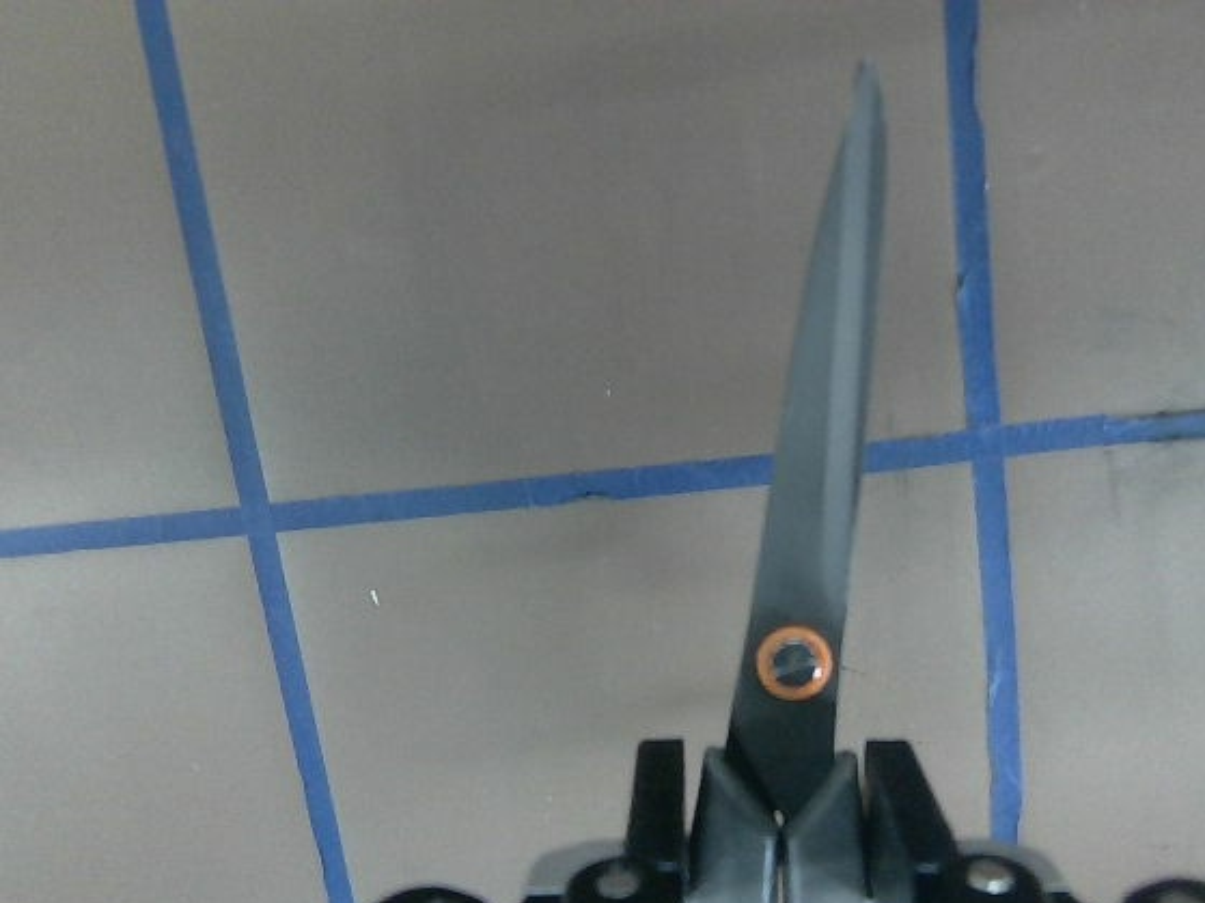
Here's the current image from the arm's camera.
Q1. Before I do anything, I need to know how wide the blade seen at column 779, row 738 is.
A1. Looks like 0.5 in.

